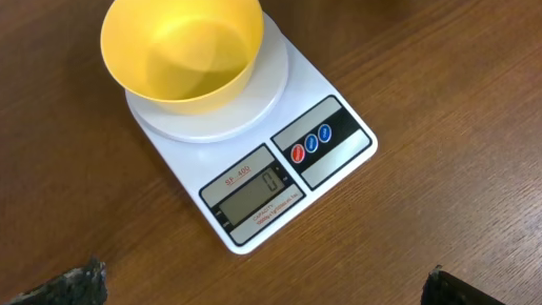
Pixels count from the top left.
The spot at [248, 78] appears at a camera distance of 274 mm.
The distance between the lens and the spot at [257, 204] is 272 mm.
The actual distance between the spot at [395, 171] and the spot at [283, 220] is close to 107 mm.
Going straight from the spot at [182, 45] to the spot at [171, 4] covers 34 mm.
